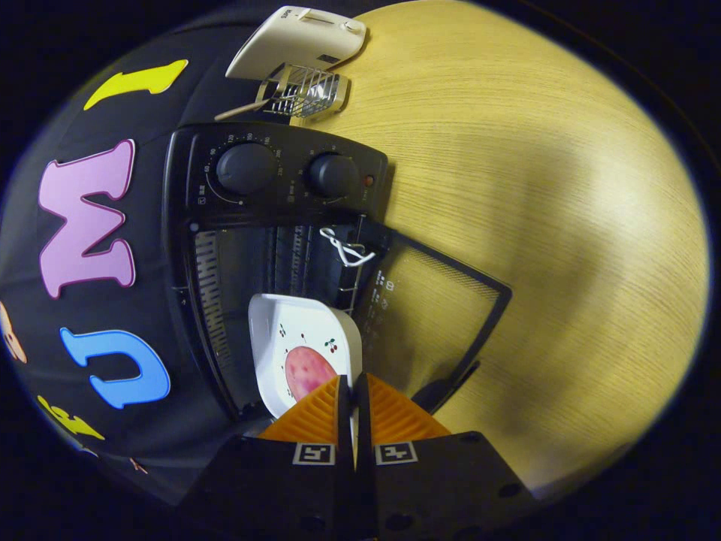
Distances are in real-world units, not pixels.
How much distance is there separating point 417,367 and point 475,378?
6.2 cm

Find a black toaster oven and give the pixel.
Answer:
(273, 248)

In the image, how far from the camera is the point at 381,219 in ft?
0.752

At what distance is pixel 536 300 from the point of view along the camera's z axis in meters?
0.150

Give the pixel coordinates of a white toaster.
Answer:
(300, 41)

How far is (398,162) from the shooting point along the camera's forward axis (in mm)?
209

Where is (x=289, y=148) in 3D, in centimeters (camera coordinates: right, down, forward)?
(-4.5, -9.0, 13.2)

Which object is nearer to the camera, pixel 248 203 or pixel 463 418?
pixel 248 203

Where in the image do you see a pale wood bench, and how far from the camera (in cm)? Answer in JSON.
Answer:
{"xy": [544, 225], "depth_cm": 13.8}

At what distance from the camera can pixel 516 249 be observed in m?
0.157

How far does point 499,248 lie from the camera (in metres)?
0.165

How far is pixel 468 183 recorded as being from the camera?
173 mm

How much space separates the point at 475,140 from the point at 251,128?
172mm

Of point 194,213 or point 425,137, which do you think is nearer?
point 194,213

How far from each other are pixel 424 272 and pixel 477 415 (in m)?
0.184

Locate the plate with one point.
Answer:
(300,338)

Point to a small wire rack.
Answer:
(307, 92)

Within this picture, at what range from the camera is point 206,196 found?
0.360 ft

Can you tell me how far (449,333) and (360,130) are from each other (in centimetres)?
25.9

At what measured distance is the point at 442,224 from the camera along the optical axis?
0.193 m

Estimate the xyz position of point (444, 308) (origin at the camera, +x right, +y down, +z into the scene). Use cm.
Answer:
(7.5, 3.8, 20.4)

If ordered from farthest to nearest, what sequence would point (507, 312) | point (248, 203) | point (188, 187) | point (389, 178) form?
point (389, 178) → point (507, 312) → point (248, 203) → point (188, 187)
